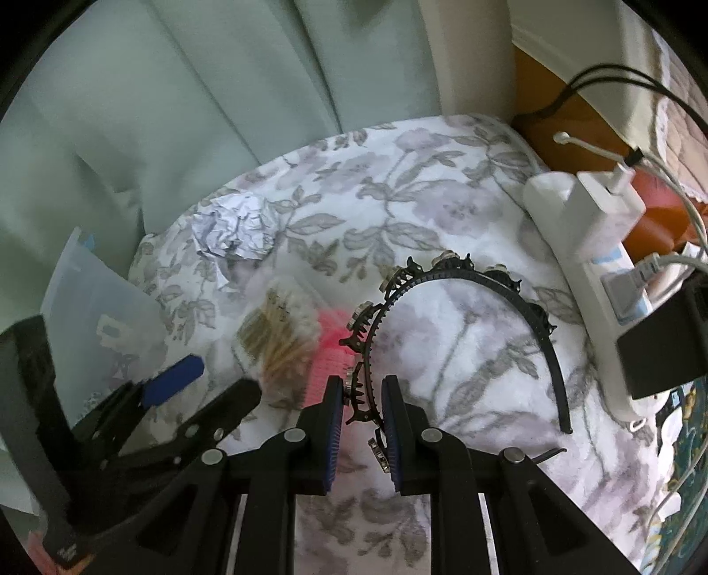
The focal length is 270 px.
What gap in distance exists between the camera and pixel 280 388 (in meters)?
0.185

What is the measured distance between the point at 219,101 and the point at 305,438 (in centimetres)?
32.7

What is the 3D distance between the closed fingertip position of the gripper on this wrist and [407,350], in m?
0.049

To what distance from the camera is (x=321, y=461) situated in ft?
0.223

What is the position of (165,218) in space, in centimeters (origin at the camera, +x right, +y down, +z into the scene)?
(-33.3, -16.0, 36.1)

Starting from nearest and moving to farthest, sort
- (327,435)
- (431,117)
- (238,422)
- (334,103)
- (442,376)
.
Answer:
1. (327,435)
2. (238,422)
3. (442,376)
4. (334,103)
5. (431,117)

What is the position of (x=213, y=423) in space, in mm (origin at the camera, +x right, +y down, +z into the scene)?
(-69, 53, 107)

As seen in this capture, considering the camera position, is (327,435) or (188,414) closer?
(327,435)

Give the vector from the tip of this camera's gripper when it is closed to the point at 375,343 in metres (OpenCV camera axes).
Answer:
(0.010, -0.015, 0.046)

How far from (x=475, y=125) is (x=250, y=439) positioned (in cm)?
38.2

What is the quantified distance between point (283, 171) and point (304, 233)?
0.419 ft

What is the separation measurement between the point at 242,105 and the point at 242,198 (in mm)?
134

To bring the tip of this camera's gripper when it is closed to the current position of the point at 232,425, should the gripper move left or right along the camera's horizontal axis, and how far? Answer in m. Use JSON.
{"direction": "left", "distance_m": 0.063}

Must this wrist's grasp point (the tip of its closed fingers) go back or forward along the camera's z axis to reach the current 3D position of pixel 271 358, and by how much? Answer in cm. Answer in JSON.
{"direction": "forward", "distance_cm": 2.8}

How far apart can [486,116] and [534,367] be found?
26.7 centimetres

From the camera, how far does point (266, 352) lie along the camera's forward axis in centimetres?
15.8

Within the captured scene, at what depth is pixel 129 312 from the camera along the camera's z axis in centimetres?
23.2

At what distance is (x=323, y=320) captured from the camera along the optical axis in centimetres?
15.5

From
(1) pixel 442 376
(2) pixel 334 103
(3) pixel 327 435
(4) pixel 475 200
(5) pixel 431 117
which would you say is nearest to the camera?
(3) pixel 327 435

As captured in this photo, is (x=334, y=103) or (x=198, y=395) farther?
(x=334, y=103)

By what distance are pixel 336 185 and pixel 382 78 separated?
140 millimetres

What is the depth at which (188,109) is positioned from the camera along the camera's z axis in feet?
0.696

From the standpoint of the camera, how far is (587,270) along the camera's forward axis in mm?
119

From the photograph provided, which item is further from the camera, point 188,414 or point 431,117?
point 431,117

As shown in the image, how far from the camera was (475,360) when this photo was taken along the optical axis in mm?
150

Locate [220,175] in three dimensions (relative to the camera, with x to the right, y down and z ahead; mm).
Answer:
(-196, -193, 315)

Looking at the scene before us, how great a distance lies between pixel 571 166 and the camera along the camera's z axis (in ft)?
0.459
